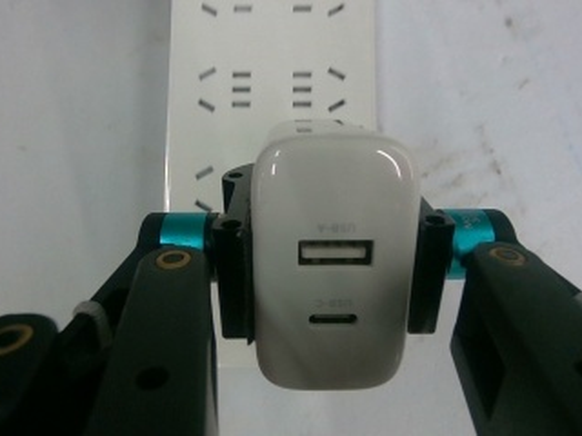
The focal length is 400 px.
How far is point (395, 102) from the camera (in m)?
0.192
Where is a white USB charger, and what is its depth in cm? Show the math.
Position in the image: (333, 260)
Edges: (255, 255), (413, 255)
Apparent size = 413 − 255 = 158 px
True size ≈ 3.3 cm
Distance from the camera = focal length × true size ÷ apparent size = 400 × 3.3 ÷ 158 = 8.4 cm
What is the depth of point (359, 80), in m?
0.163
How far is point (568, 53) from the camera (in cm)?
19.3
